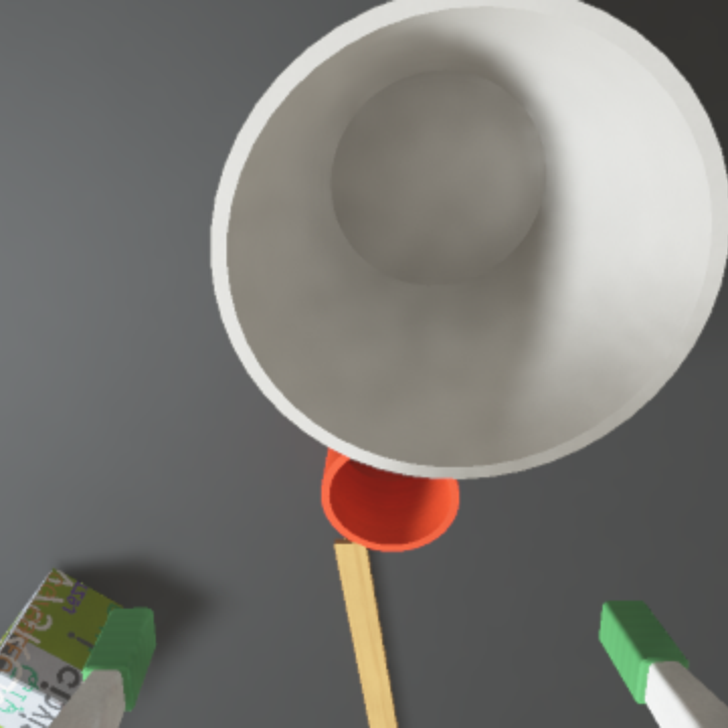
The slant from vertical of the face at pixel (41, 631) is 0°.
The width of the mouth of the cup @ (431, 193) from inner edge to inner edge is 85 mm.
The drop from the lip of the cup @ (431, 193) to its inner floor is 75 mm.
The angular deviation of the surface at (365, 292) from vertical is 13°.
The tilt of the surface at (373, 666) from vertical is 89°.
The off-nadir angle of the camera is 27°.
